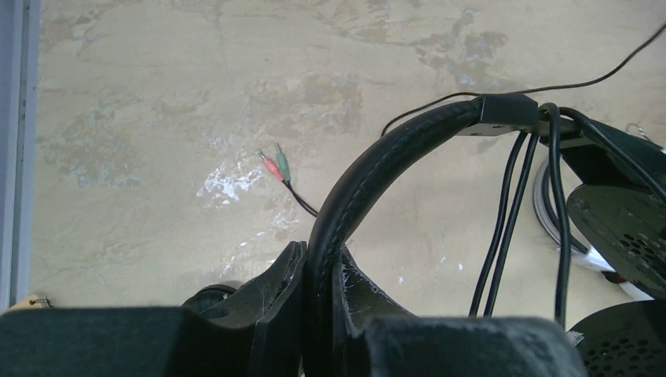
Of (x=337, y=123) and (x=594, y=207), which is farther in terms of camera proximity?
(x=337, y=123)

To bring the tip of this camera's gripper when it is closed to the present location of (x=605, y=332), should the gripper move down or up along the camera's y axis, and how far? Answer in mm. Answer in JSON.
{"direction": "down", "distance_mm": 44}

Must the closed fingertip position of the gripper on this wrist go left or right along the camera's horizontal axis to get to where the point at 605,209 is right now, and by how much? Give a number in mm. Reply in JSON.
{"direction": "right", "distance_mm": 131}

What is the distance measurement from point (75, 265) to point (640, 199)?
0.486 metres

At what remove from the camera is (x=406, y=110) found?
423mm

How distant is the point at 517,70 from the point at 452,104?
39.6 cm

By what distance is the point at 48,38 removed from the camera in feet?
1.384

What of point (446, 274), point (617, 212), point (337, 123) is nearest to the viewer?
point (617, 212)

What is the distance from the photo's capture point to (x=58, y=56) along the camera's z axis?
417 millimetres

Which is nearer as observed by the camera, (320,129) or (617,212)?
(617,212)

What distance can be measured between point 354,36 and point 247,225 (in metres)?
0.277

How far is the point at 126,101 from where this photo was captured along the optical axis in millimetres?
410

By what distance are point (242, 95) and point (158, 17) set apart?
0.157 metres

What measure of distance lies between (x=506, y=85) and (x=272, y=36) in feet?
1.019

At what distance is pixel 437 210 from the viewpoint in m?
0.401

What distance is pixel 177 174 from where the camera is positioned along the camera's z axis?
396 millimetres

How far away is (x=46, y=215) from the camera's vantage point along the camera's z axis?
0.382 metres

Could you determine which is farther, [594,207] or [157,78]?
[157,78]

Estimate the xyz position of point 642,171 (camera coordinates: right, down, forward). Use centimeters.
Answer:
(11.7, -0.8, 12.8)

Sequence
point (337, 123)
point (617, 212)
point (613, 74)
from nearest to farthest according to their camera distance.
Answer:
1. point (617, 212)
2. point (337, 123)
3. point (613, 74)

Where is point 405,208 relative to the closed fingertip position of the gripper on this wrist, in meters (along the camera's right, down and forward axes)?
(0.088, -0.005, 0.252)

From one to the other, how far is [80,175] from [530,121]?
1.506 feet

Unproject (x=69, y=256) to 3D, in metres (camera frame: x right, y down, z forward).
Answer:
(-0.302, 0.073, 0.374)

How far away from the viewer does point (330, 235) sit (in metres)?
0.111

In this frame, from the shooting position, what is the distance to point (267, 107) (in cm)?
41.6

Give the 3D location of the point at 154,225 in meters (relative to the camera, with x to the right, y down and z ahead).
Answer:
(-0.211, 0.038, 0.385)

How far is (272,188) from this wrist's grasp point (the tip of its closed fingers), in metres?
0.261
